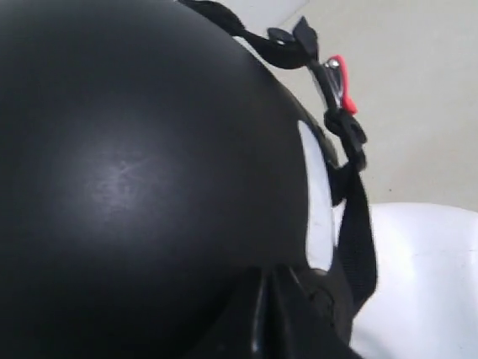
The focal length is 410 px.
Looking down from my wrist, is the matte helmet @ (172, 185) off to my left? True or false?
True
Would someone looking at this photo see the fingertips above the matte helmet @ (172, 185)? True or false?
False
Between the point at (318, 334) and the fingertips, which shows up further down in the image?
The point at (318, 334)
